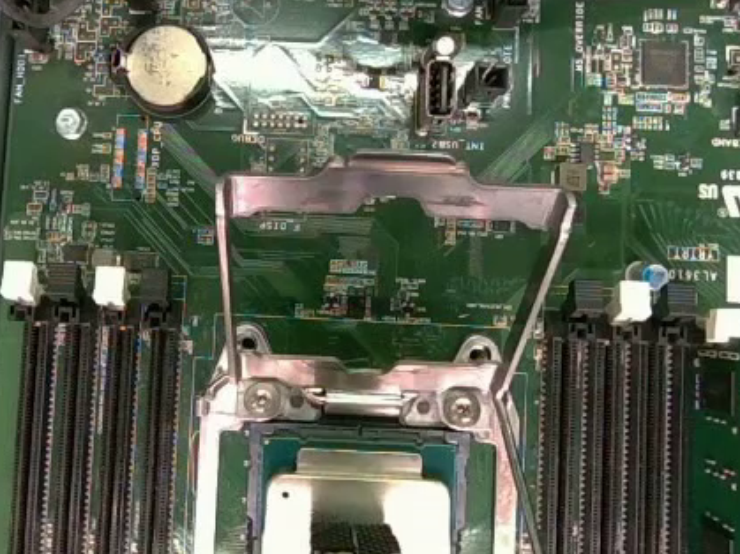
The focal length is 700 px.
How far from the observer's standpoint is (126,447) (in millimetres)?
162

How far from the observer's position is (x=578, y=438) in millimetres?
170

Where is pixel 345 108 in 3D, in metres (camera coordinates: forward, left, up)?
(0.172, 0.006, 0.042)

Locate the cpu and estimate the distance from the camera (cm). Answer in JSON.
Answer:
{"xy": [318, 503], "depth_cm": 15.9}

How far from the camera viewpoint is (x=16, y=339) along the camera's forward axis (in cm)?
16.0

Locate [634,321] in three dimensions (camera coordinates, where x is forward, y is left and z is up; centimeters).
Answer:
(16.5, -6.0, -1.0)

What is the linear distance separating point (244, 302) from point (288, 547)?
57 mm

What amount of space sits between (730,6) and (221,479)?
0.17 m

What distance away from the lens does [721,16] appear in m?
0.18

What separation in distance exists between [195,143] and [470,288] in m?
0.08

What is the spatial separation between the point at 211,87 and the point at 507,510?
125 millimetres

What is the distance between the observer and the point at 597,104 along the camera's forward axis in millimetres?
177

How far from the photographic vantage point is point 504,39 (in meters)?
0.18

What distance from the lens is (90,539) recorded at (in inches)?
6.31

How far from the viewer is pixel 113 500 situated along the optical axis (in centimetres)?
16.1
